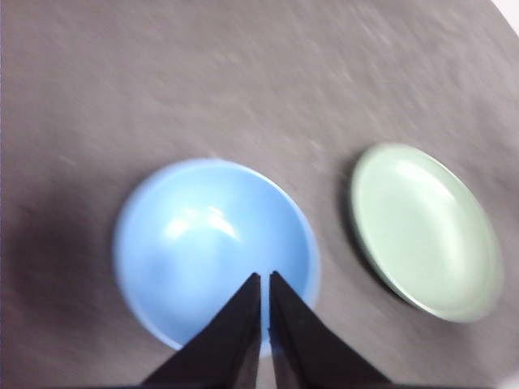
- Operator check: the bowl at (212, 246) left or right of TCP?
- Left
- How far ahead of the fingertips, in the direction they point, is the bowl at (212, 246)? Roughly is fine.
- 0.16 metres
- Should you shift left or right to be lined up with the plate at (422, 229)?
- Right
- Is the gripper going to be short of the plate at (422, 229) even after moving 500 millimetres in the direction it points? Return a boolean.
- False
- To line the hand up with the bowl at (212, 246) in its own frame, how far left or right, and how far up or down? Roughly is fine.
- 0.04 metres to the left / 0.07 metres down
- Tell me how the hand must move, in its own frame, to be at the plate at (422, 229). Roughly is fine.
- 0.18 metres to the right / 0.11 metres down / 0.28 metres forward
